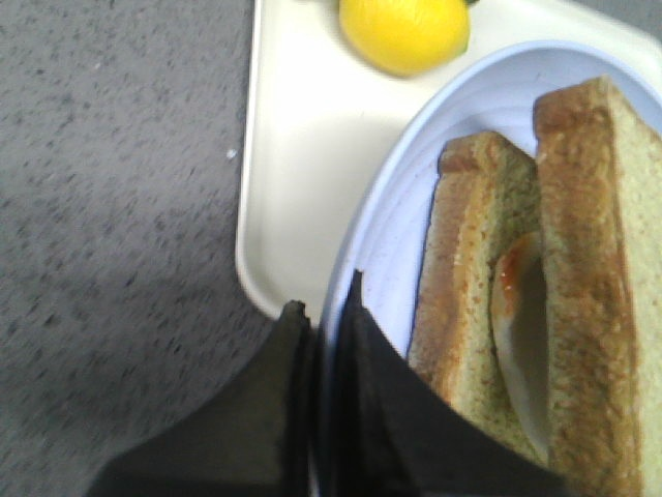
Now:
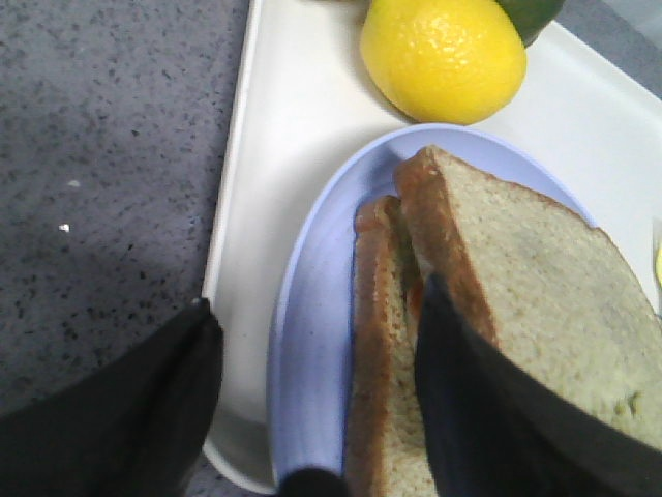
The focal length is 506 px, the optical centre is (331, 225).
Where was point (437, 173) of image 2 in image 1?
moved
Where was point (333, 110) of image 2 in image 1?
[328, 72]
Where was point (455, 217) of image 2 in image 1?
moved
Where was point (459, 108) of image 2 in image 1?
[420, 52]
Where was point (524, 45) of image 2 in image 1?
[466, 2]
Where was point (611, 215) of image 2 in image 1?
hidden
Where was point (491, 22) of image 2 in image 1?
out of view
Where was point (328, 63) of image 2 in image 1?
[320, 40]
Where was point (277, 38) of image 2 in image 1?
[280, 27]
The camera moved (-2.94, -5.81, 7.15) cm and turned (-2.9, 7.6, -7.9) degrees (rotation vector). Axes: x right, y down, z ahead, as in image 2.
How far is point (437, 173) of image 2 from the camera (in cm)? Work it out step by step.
In image 1: it moved, so can't triangulate
Estimated depth ≈ 17.4 cm
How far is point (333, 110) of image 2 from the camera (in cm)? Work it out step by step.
In image 1: (328, 72)
Lens distortion: small
Corrected for the turn = (328, 72) rotated by (2.9, -7.6, 7.9) degrees = (283, 39)
Shift in y = 39 − 110 = -71 px
Pixels from centre = 39 − 225 = -186 px
Depth = (focal length × move down − pixels from centre × move ahead) / shift = (506 × (-5.81) − (-186) × 7.15) / (-71) = (-2939.86 − (-1329.9)) / (-71) = -1609.96 / (-71) = 22.7 cm
